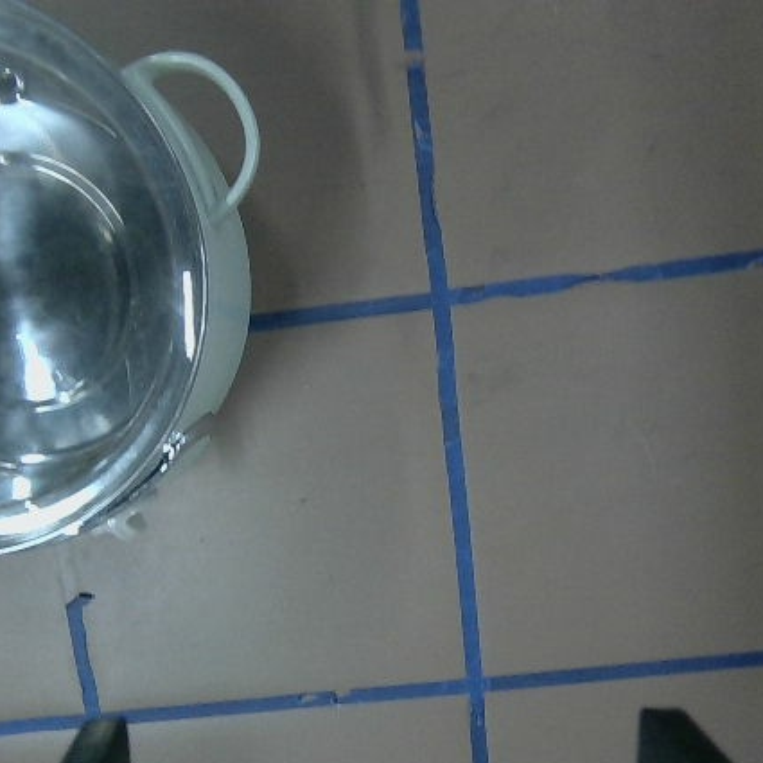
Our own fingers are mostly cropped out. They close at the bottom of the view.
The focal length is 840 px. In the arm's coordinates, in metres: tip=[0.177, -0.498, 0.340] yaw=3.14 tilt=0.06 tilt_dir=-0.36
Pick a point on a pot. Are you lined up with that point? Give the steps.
Pot: at (209, 324)
Going straight down, the gripper lands at: (369, 475)
Offset right in the image: about -0.069 m
Offset up in the image: about 0.087 m
Image right, in the arm's axes = (cos(yaw), sin(yaw)) = (cos(3.14), sin(3.14)) = (-1.000, 0.002)
Image up, in the arm's axes = (-sin(yaw), cos(yaw)) = (-0.002, -1.000)
Move = offset right * image right + offset up * image up = -0.069 * (-1.000, 0.002) + 0.087 * (-0.002, -1.000) = (0.069, -0.087) m
Goal = tip + move = (0.177, -0.498) + (0.069, -0.087) = (0.246, -0.585) m
Distance to move = sqrt(0.069^2 + (-0.087)^2) = 0.111 m
Lined up (within 0.02 m)? 0.111 >= 0.02, so no
